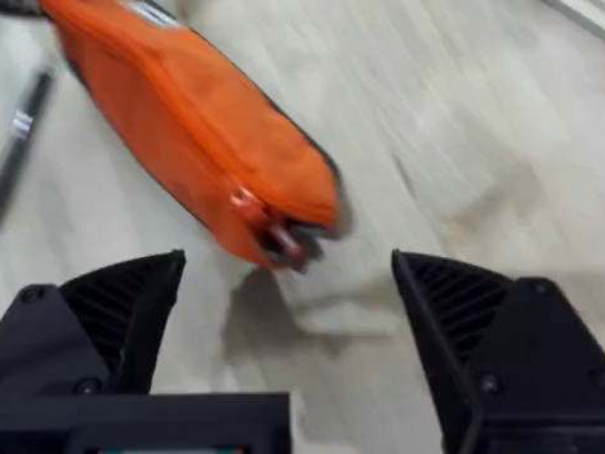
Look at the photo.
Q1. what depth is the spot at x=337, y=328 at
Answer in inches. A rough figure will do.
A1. Looks like 11 in.

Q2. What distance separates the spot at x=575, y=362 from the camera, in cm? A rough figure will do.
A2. It's about 11 cm away.

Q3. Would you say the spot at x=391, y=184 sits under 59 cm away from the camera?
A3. Yep

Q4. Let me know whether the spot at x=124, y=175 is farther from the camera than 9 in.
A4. Yep

